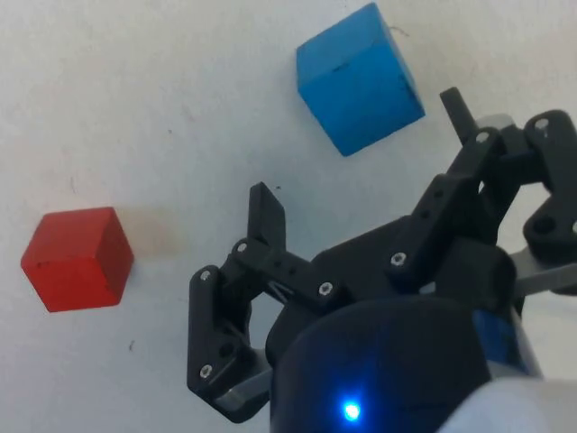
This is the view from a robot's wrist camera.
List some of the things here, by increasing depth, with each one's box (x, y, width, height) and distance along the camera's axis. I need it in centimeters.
blue cube: [297, 3, 128, 153]; 27.1 cm
red cube: [21, 207, 112, 105]; 34.8 cm

